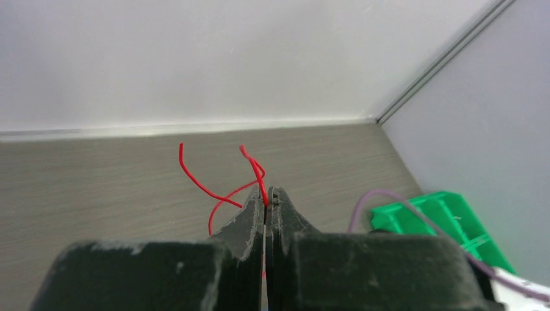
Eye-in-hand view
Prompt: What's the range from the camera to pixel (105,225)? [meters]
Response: 0.529 m

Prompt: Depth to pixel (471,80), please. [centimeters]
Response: 85.8 cm

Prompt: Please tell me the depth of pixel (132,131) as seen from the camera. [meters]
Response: 0.666 m

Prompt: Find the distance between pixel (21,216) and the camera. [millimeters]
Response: 486 mm

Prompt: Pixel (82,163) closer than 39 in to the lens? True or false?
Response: true

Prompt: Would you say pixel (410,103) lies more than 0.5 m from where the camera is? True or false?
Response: true

